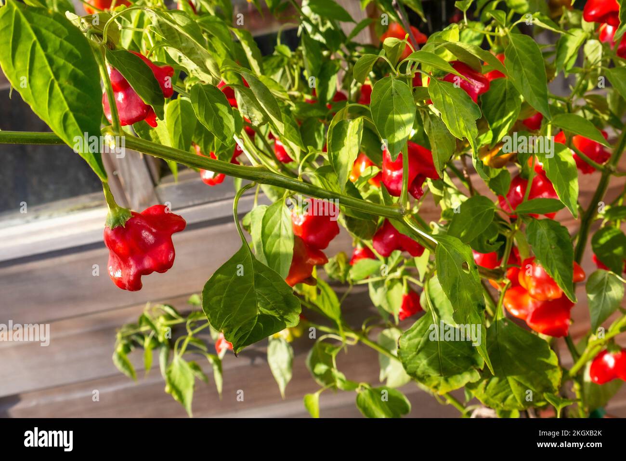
How wide do my fingers need to spread to hold the green leaf located at (248,300)?
5.4cm
Width of the drooping pepper located at (141,246) please.
5.2cm
How much distance separates the camera from the drooping pepper located at (141,246)?
43.0cm
